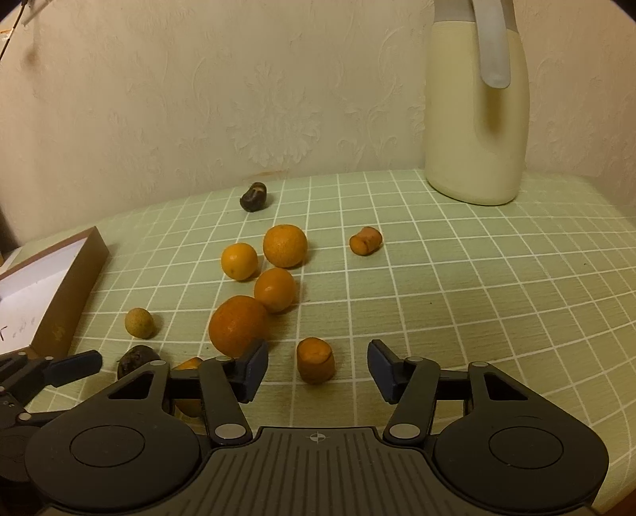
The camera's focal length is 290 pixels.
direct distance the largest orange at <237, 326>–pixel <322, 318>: 66 mm
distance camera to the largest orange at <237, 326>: 182 mm
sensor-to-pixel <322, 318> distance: 220 mm
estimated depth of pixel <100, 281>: 298 mm
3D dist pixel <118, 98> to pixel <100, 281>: 297 mm
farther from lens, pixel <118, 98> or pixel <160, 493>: Pixel <118, 98>
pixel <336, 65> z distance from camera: 330 mm
